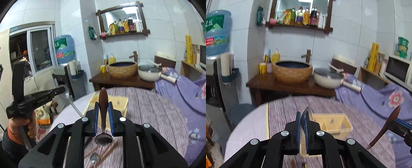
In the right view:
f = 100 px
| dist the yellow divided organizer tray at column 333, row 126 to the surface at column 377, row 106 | 61.4 cm. |
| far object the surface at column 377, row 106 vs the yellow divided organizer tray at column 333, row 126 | The surface at column 377, row 106. |
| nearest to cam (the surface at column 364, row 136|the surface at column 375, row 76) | The surface at column 364, row 136. |
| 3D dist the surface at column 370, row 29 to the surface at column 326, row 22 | 67.7 cm. |
